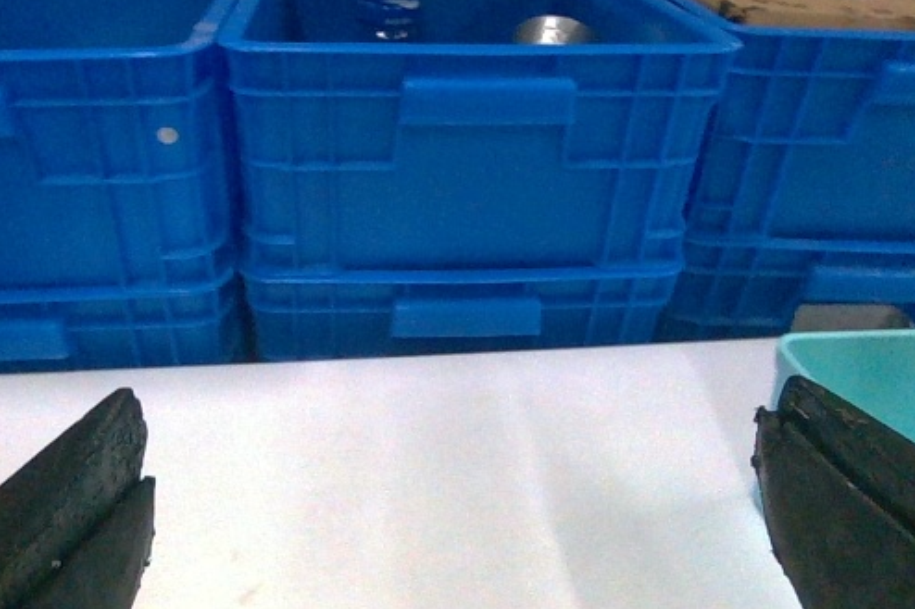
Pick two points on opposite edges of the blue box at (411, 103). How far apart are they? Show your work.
True size ≈ 29.6 cm
Endpoints: (235, 106), (716, 99)
Size in pixels = √((716 − 235)² + (106 − 99)²) = 481 px
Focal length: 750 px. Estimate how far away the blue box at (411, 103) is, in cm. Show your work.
Depth = focal length × true size ÷ size in pixels = 750 × 29.6 ÷ 481 = 46.2 cm
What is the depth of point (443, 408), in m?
0.47
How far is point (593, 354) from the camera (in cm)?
51.9
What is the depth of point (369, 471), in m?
0.42
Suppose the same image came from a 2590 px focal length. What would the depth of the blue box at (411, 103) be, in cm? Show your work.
Depth = focal length × true size ÷ size in pixels = 2590 × 29.6 ÷ 481 = 159.4 cm
